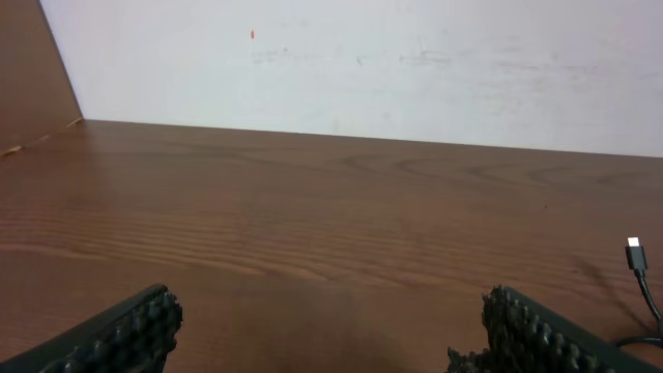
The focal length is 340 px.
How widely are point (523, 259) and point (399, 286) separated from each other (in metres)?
0.146

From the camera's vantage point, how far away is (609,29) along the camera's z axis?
1.638 feet

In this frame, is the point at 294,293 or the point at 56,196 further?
the point at 56,196

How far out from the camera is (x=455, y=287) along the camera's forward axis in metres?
0.319

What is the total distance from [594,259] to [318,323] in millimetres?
305

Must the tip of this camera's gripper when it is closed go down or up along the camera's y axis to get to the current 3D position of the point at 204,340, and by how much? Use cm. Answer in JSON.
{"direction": "down", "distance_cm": 8.7}

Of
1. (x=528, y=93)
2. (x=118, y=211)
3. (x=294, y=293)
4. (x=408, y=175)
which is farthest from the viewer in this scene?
(x=528, y=93)

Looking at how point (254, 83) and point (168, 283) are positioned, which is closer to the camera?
point (168, 283)

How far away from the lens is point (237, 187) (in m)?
0.454

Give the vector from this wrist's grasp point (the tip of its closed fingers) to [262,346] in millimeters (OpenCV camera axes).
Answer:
(-54, 90, 164)

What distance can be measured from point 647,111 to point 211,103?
0.746 m

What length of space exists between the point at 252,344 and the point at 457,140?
1.621 feet

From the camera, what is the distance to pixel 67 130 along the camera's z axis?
0.593 meters

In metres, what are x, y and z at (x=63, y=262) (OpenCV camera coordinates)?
(-0.265, 0.074, 0.326)

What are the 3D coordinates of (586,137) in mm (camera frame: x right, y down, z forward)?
(445, -87, 585)

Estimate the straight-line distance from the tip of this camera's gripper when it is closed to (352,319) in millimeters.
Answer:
205

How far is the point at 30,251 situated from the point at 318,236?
0.292 metres

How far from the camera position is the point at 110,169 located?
0.482 metres

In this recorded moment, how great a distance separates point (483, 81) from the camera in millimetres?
551

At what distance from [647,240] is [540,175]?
158 millimetres

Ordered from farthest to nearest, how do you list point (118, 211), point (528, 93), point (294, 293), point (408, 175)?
point (528, 93), point (408, 175), point (118, 211), point (294, 293)

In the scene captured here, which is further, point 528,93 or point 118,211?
point 528,93

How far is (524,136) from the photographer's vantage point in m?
0.593

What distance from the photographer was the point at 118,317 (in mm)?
74

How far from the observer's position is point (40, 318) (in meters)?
0.273

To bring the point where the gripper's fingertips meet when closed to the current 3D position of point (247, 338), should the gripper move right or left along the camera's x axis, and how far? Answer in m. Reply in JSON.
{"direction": "left", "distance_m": 0.068}

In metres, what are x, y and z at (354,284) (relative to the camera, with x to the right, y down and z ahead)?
(0.020, 0.092, 0.317)
